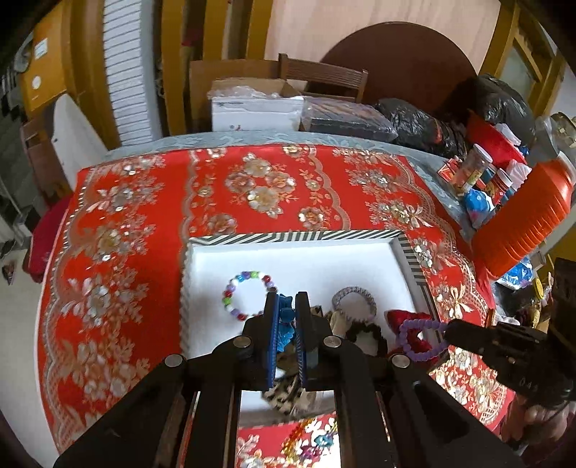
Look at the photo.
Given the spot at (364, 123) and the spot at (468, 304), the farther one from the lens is the spot at (364, 123).
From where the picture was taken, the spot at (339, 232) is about 30.6 centimeters away.
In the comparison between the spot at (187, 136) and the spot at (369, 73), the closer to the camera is the spot at (187, 136).
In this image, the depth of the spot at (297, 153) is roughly 46.0 centimeters.
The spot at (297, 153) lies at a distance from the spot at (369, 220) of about 21.4 centimeters.
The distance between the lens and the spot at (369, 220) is 38.3 centimeters.
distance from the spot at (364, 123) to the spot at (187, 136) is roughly 51.3 centimeters
